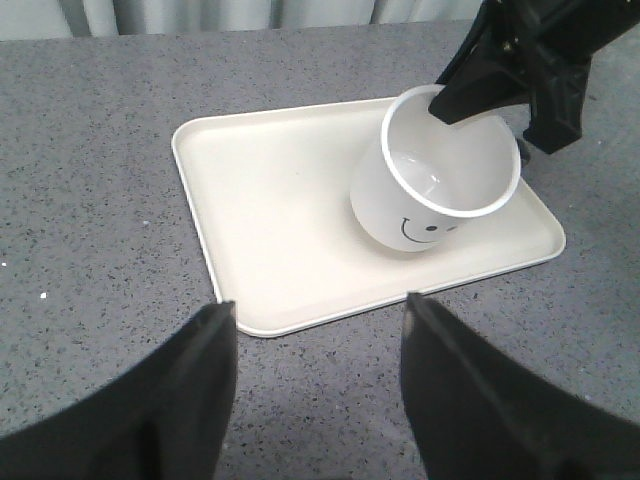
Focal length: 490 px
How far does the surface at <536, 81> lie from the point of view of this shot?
approximately 25.2 cm
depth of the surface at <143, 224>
approximately 36.6 cm
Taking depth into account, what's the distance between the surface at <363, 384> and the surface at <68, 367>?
approximately 17.9 cm
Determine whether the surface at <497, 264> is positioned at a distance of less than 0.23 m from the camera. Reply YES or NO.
NO
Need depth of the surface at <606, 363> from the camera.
approximately 36.2 cm
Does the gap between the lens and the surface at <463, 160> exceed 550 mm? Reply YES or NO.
NO
